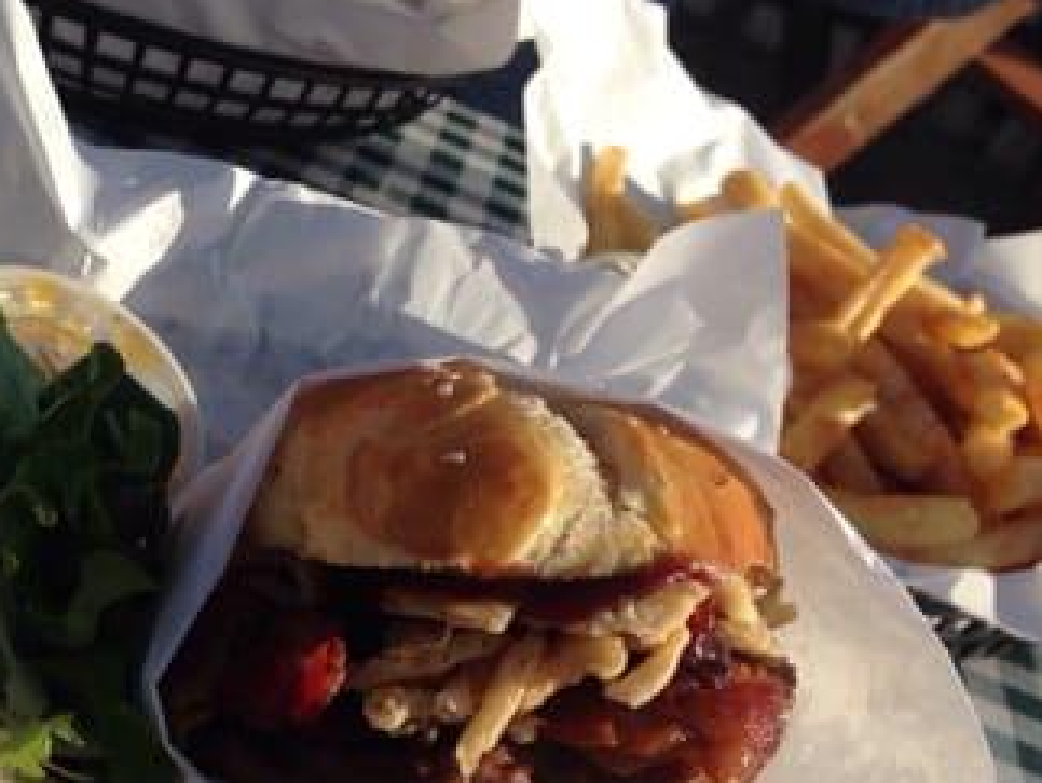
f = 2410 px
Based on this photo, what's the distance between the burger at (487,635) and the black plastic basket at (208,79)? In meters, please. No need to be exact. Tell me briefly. Around 0.25m.
